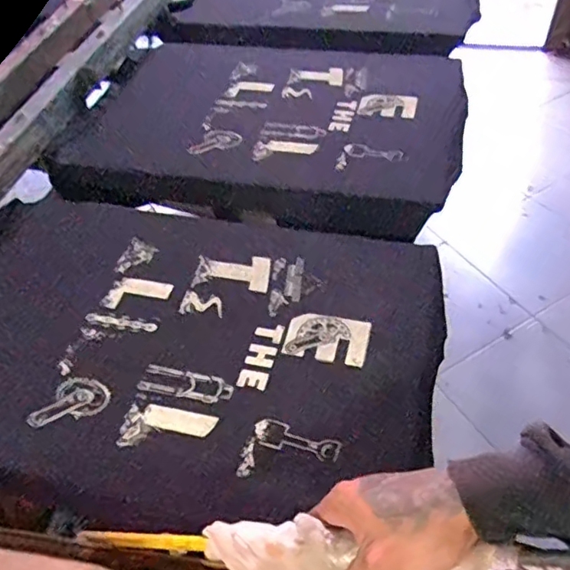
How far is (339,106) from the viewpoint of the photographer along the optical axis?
37.03 inches

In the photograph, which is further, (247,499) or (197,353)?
(197,353)

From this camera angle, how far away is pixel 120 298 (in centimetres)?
71.3

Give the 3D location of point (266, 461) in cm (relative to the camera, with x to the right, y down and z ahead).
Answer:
(-1.8, 17.8, 56.9)

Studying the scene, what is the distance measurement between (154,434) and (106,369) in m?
0.10

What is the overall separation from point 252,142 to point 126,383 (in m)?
0.45

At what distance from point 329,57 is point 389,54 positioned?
11.3cm

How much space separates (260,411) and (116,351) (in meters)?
0.19

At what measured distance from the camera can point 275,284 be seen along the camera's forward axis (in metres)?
0.71

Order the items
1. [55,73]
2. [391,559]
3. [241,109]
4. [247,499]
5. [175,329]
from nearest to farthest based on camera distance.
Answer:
1. [391,559]
2. [247,499]
3. [175,329]
4. [241,109]
5. [55,73]

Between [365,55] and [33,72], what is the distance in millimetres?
604

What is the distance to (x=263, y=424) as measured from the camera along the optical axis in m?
0.59

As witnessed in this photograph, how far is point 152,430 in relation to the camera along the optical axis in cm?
59.8

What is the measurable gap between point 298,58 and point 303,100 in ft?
0.47

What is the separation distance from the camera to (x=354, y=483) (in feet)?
1.25

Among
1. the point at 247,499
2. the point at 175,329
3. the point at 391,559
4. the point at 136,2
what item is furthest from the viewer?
the point at 136,2

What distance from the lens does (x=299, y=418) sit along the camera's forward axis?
23.44 inches

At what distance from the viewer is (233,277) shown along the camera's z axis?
0.72 metres

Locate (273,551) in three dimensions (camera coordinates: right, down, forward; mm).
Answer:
(-8, 180, 382)

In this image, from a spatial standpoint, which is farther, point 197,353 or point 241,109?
point 241,109

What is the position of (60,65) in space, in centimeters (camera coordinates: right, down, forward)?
(-41.6, -40.8, 105.0)

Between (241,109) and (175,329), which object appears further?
(241,109)

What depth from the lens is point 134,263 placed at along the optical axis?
0.75 meters
